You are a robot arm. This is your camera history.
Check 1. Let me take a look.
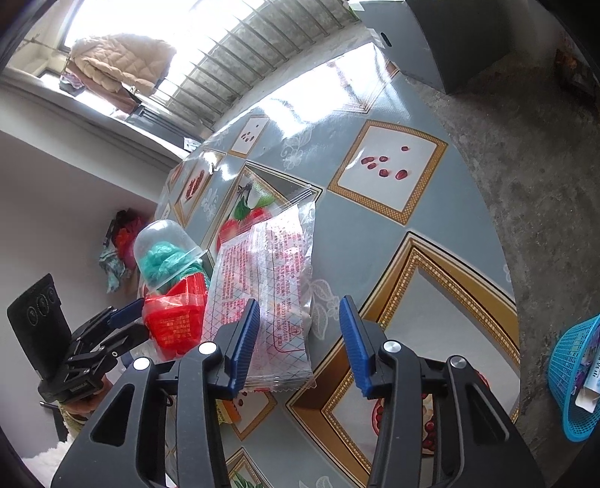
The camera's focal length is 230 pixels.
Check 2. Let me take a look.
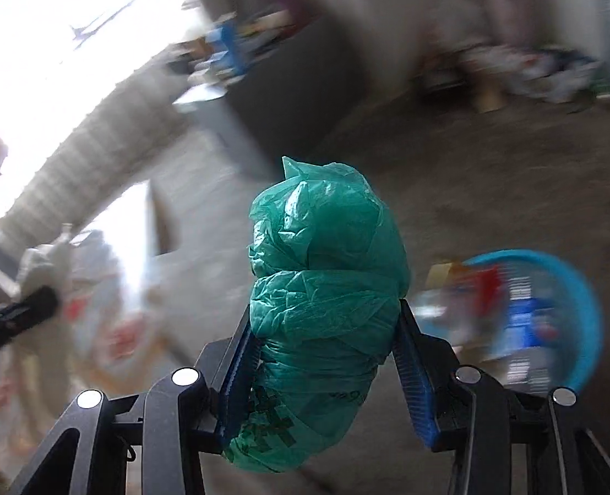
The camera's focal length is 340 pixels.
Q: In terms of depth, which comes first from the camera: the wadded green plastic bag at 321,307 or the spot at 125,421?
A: the spot at 125,421
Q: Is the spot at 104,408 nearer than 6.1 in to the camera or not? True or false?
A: true
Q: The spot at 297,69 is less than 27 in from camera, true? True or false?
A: false
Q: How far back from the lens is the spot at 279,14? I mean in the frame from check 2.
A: 40.2 in
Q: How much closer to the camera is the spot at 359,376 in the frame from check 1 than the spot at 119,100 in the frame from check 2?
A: 75.4 in
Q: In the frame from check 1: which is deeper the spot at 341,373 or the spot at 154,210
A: the spot at 154,210
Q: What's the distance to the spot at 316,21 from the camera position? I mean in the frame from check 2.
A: 41.5 in
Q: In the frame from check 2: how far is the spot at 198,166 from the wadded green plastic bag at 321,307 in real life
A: 70.2 in
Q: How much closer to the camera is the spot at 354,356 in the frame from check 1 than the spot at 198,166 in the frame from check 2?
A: 64.5 in
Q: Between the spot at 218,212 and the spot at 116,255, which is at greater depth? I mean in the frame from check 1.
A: the spot at 116,255
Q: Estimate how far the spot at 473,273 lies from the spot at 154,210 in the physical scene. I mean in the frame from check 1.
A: 57.6 in
